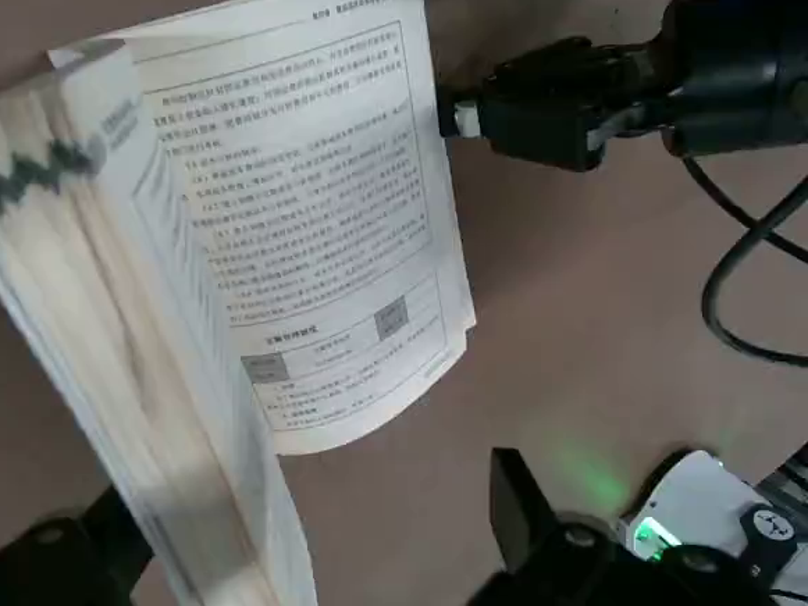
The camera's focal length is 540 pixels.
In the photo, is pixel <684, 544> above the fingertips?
no

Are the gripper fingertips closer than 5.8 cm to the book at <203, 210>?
no

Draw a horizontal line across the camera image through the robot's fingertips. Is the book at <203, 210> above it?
yes

